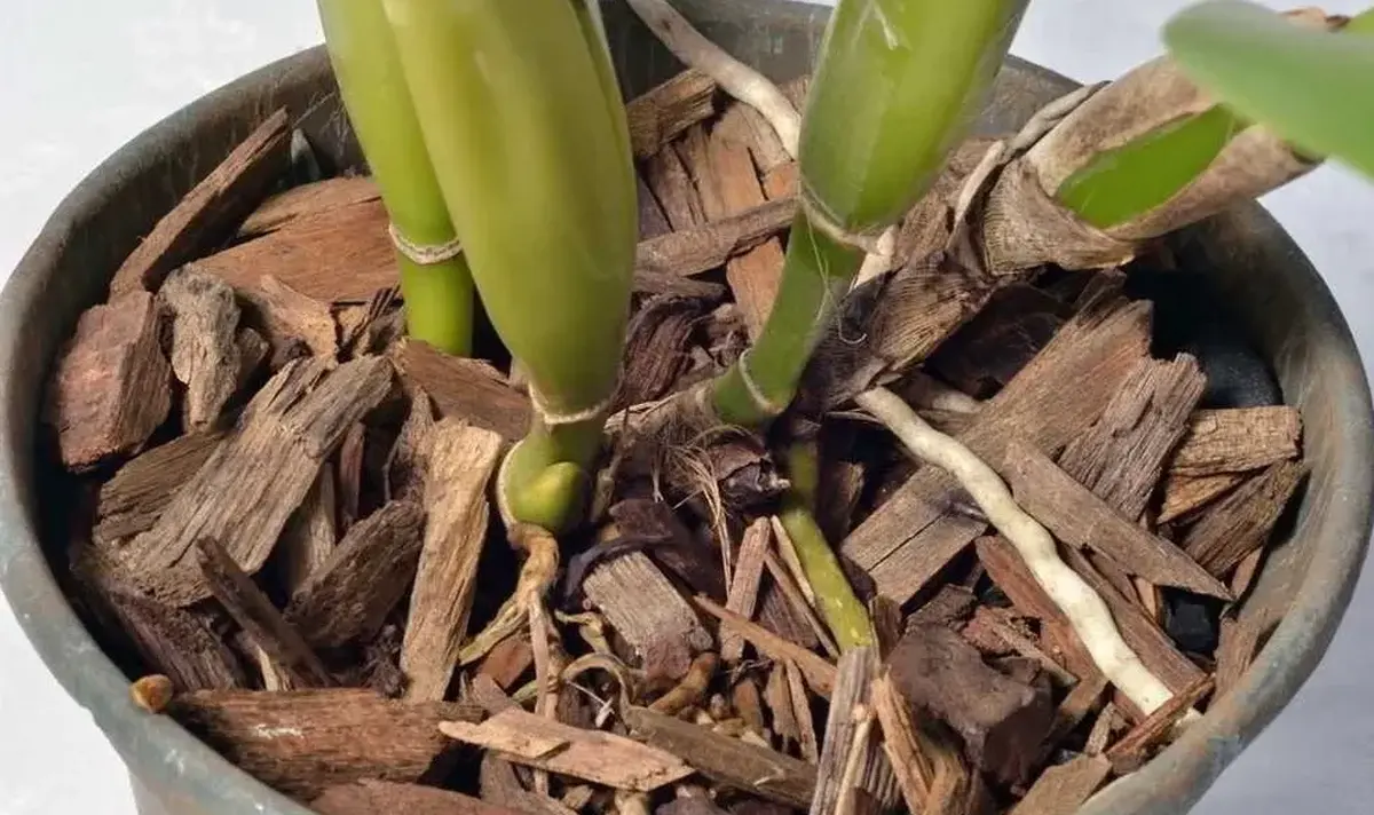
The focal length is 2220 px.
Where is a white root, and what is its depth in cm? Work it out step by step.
Position in the image: (1029, 547)
Edge pixels: (881, 388), (1189, 714)
Span in pixels = sqrt((1189 - 881)^2 + (714 - 388)^2) = 448 px
True span ≈ 5.1 cm
Depth = focal length * true span / span in pixels = 2220 * 5.1 / 448 = 25.3 cm
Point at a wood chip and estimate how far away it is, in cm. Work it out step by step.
Position in the image: (989, 436)
Edge pixels: (871, 574), (1149, 303)
Span in pixels = sqrt((1149 - 871)^2 + (574 - 303)^2) = 388 px
True span ≈ 4.6 cm
Depth = focal length * true span / span in pixels = 2220 * 4.6 / 388 = 26.3 cm
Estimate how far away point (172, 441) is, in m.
0.26
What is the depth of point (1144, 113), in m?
0.22
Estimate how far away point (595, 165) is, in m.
0.21
